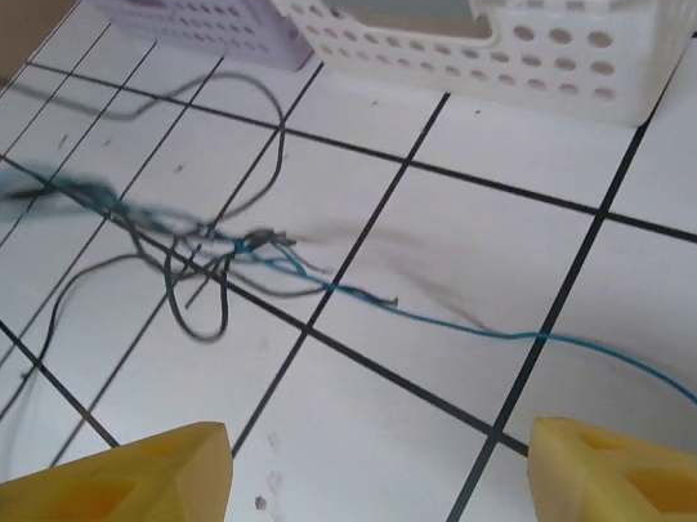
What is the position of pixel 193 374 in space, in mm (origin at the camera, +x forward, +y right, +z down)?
(264, -79, 58)

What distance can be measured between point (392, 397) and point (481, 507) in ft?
0.176

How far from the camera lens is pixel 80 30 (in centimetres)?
53.2

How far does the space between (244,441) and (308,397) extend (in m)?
0.037

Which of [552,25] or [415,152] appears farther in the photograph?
[415,152]

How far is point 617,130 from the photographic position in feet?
0.719

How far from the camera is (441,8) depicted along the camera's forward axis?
19.2 centimetres

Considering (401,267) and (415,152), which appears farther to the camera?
(415,152)

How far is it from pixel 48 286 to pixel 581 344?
0.338 m

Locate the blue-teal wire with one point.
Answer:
(575, 342)

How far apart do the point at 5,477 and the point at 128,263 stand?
0.136 metres

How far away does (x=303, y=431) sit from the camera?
0.223 metres

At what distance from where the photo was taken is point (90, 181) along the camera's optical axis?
0.391 meters

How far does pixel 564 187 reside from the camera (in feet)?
0.718

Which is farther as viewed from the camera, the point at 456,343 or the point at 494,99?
the point at 494,99

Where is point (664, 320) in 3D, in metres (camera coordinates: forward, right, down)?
(0.179, 0.115, 0.021)

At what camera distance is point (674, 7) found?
171mm

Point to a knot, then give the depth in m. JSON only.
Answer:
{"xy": [233, 248], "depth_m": 0.292}

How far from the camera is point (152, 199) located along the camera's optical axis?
347mm
